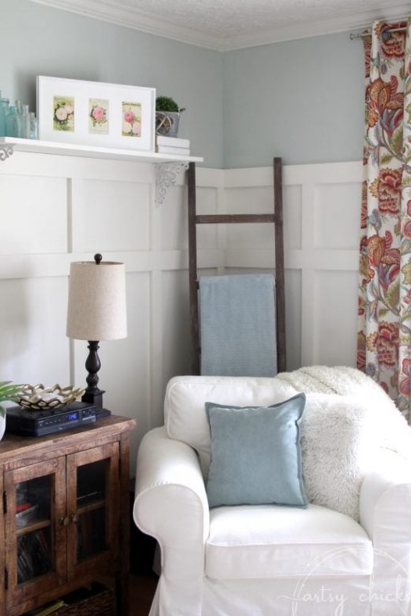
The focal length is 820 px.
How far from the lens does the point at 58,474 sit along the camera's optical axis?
2911 mm

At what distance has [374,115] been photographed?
3.66 metres

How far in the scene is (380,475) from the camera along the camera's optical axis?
9.64 ft

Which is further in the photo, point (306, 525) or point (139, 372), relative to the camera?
point (139, 372)

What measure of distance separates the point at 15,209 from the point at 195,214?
3.58 ft

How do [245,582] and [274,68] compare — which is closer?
[245,582]

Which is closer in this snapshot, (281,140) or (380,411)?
(380,411)

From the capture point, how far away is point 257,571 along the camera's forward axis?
279 cm

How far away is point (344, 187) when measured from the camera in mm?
3863

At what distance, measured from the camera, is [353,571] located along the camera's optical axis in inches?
111

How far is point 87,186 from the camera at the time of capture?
3557 mm

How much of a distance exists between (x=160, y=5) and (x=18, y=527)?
7.31 feet

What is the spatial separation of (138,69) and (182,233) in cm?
82

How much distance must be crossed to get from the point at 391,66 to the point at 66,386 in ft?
6.51

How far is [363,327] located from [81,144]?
1.52 metres

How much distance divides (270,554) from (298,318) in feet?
5.00

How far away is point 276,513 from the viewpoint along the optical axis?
2.96 metres

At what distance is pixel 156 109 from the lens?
3692 millimetres

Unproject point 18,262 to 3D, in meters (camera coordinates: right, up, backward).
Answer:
(-0.75, 0.18, -3.27)

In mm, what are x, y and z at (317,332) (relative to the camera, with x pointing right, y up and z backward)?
(542, -119, -4002)

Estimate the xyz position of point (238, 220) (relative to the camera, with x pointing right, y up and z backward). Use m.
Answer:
(0.16, 0.43, -4.03)
